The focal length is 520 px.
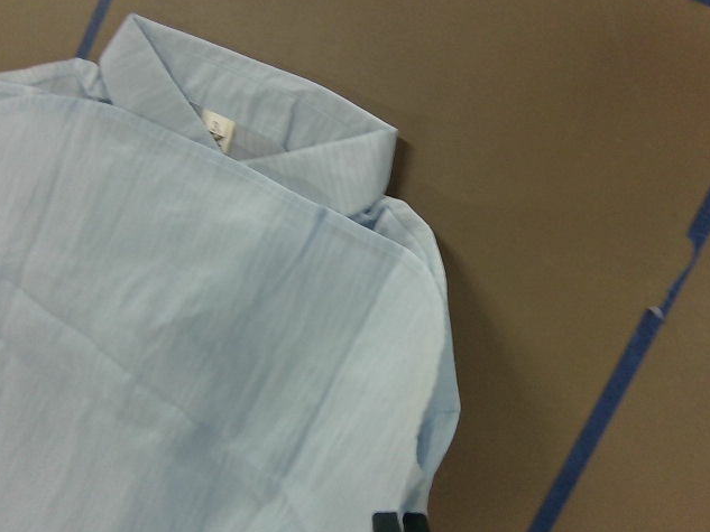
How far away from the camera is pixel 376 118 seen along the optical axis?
311 millimetres

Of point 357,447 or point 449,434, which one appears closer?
point 449,434

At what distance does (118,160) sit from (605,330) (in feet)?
1.05

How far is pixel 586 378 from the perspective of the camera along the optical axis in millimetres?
281

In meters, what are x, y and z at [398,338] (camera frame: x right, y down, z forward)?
(0.025, 0.041, 0.293)

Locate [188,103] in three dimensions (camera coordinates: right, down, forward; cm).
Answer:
(-10.8, -10.6, 33.8)

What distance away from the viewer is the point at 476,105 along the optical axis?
29.9cm

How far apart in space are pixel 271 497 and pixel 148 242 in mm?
180

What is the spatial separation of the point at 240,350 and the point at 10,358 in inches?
6.95

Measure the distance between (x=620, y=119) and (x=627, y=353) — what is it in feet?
0.41

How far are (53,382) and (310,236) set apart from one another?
0.686 feet

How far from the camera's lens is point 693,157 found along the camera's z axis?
0.893 ft

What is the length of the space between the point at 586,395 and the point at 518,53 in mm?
195

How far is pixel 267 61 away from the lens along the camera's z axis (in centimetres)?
32.9

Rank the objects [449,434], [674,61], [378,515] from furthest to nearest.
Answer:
[674,61], [449,434], [378,515]

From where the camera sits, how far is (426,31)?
30.7 centimetres

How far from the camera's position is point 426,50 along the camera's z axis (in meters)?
0.31

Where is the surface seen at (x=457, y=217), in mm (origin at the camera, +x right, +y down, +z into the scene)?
(59, -28, 300)

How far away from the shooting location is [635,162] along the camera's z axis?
27.9 cm

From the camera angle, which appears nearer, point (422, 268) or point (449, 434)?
point (449, 434)

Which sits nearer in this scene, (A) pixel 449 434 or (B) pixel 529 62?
(A) pixel 449 434

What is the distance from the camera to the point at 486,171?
297 mm

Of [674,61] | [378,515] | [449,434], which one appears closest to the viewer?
[378,515]
